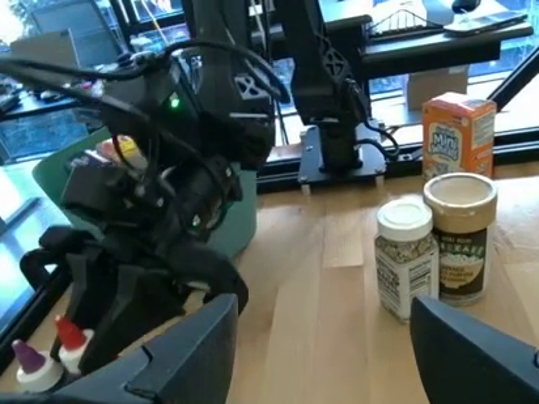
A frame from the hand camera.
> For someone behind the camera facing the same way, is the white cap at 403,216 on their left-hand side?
no
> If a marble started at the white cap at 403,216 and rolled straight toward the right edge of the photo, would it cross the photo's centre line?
no
